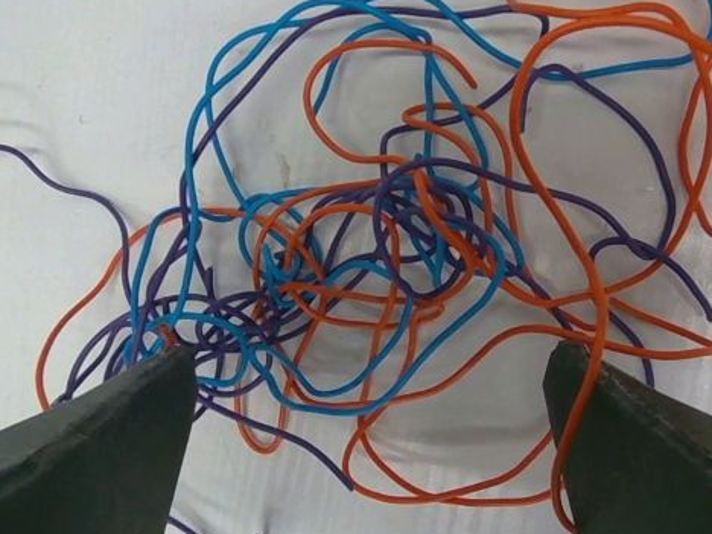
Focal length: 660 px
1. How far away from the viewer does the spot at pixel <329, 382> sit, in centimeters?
19.3 centimeters
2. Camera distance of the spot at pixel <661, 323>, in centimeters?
16.4 centimeters
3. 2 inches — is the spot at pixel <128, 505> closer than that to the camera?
no
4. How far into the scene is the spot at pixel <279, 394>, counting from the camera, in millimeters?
193 millimeters
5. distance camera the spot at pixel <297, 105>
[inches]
7.7 inches
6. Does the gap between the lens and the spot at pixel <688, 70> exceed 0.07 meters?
yes
